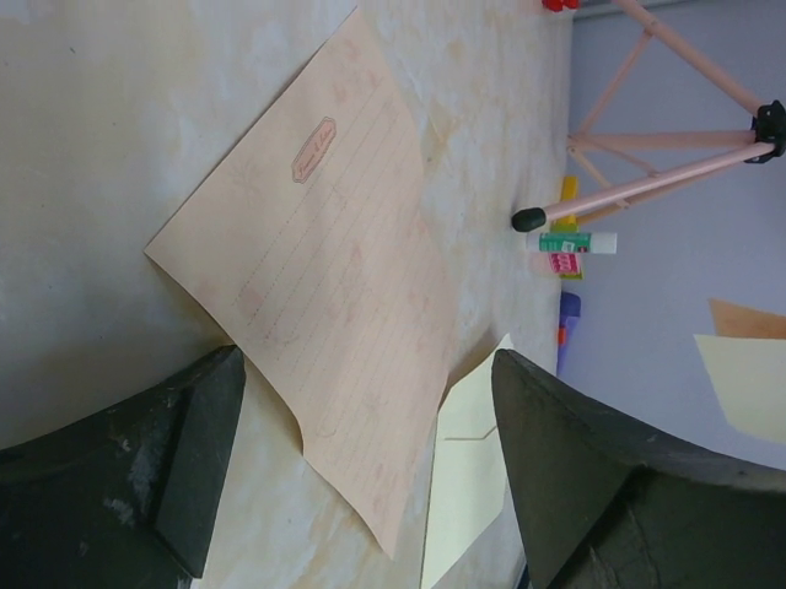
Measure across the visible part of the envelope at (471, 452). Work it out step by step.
Actual size ~ 14.2 cm
Edge pixels: (461, 555), (481, 363)
Apparent size = sqrt((481 - 461)**2 + (555 - 363)**2) = 193 px
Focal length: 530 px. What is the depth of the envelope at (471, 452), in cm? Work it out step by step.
Distance from the camera = focal length * actual size / apparent size = 530 * 14.2 / 193 = 39.0 cm
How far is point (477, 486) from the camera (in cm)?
41.4
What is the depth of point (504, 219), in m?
0.44
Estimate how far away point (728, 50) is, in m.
0.72
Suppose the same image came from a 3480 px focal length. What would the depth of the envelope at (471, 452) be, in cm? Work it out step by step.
Distance from the camera = focal length * actual size / apparent size = 3480 * 14.2 / 193 = 256.0 cm
